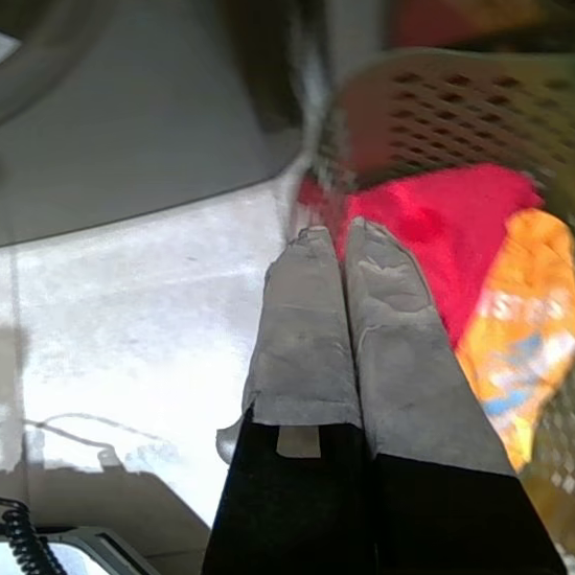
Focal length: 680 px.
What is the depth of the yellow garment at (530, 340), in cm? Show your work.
Physical size ≈ 10.2 cm
Edges: (472, 316), (573, 358)
Apparent size = sqrt((573 - 472)^2 + (358 - 316)^2) = 109 px
Distance from the camera = focal length * physical size / apparent size = 680 * 10.2 / 109 = 63.6 cm
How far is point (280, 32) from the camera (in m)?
0.512
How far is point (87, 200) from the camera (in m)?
0.719
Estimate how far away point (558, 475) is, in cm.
61.4
